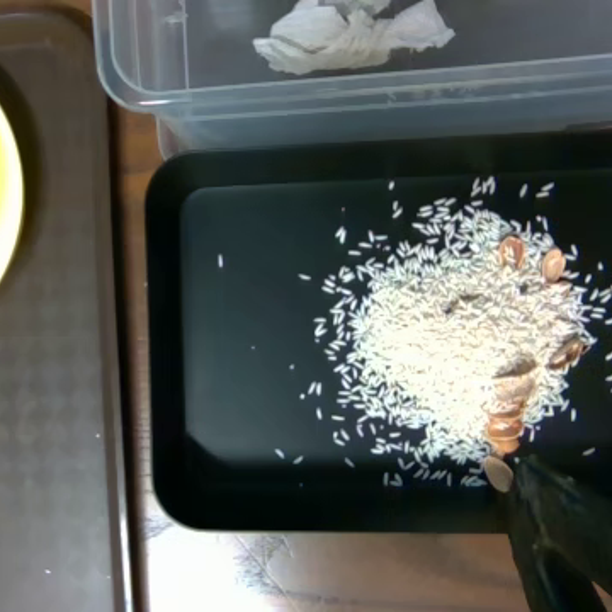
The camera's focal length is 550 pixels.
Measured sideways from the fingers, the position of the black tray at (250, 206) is 1.1 cm right.
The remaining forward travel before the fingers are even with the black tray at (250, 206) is 23.2 cm.
